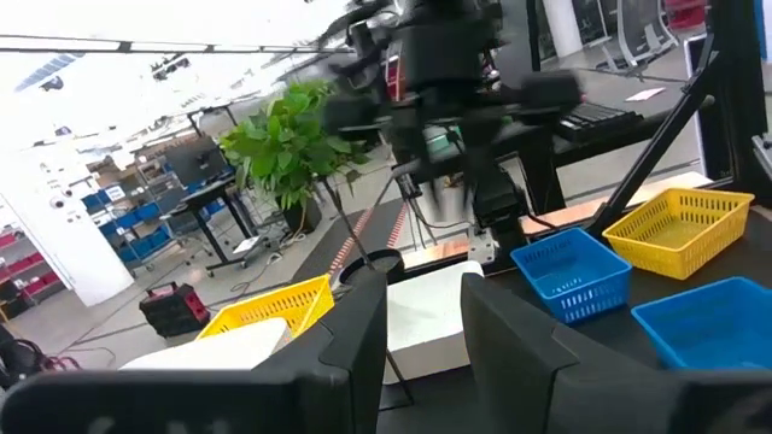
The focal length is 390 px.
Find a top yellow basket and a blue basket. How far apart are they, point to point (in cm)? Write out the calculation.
Top yellow basket: at (671, 235), depth ≈ 56.8 cm
Blue basket: at (577, 273), depth ≈ 58.4 cm
Difference in the image plane ≈ 14.4 cm
Depth difference = 58.4 - 56.8 = 1.6 cm
Straight-line distance = sqrt(difference in the image plane^2 + depth difference^2) = sqrt(14.4^2 + 1.6^2) = 14.5 cm
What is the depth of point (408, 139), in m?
0.29
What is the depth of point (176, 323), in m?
3.10
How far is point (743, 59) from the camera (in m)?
0.50
